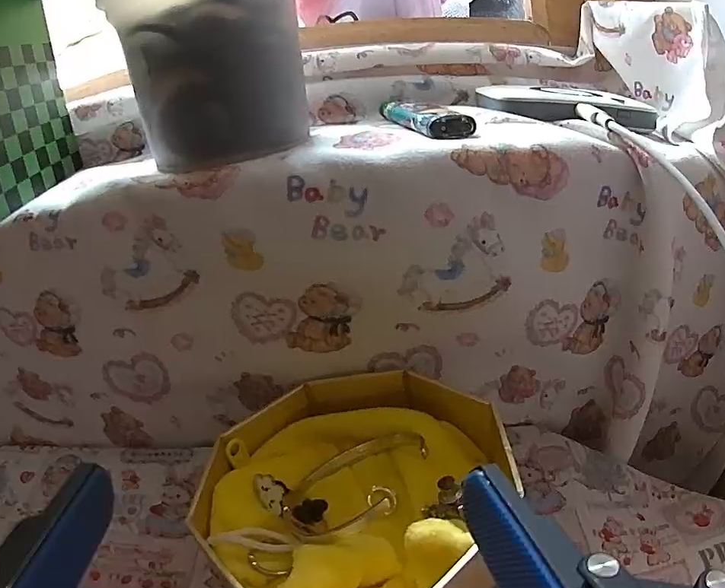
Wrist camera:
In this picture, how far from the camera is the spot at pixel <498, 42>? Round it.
11 inches from the camera.
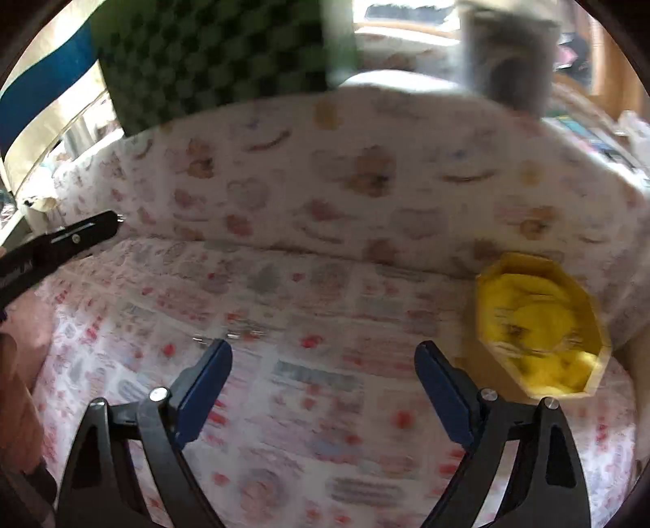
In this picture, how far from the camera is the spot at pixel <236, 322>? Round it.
7 inches from the camera.
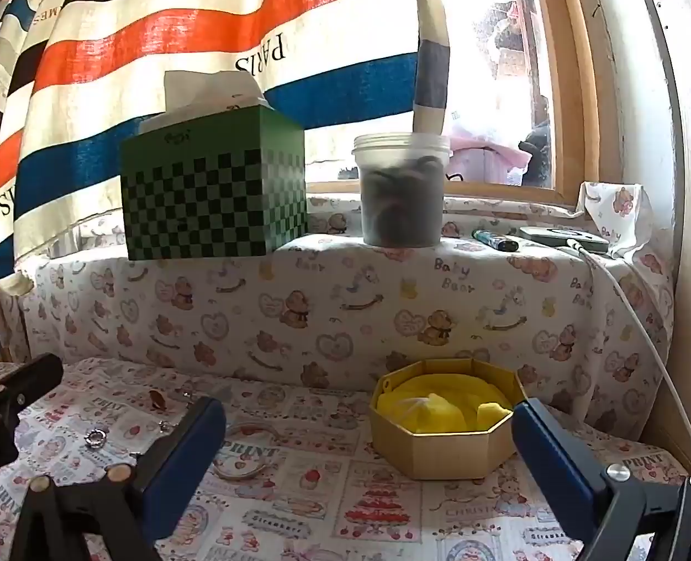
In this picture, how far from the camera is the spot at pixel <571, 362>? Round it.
11 inches from the camera.
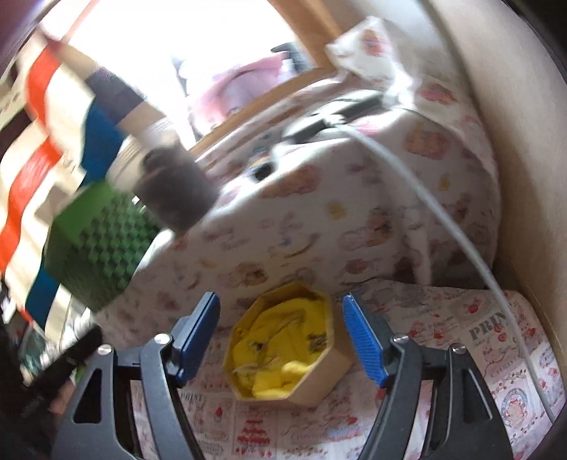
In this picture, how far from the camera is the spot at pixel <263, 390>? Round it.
6 inches from the camera.
